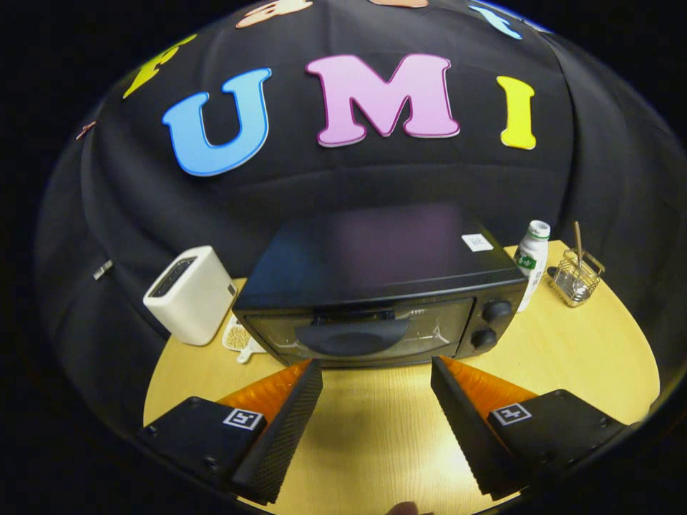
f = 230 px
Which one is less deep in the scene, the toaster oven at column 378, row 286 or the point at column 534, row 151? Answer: the toaster oven at column 378, row 286
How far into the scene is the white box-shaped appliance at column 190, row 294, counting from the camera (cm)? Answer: 40.0 centimetres
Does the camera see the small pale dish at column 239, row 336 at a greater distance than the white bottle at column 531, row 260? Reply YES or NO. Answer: YES
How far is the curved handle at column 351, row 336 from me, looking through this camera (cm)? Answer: 20.4 centimetres
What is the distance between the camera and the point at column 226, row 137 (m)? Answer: 0.532 metres
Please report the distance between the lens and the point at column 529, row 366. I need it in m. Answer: 0.239 metres
